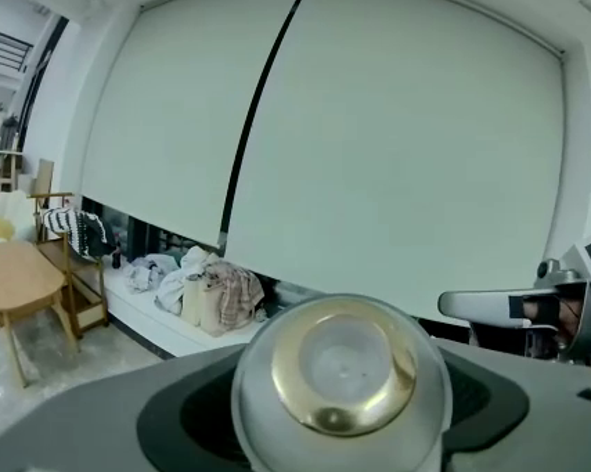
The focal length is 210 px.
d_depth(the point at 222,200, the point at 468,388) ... 42.4 inches.
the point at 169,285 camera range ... 40.9 inches.
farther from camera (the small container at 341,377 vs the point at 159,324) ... The point at 159,324.
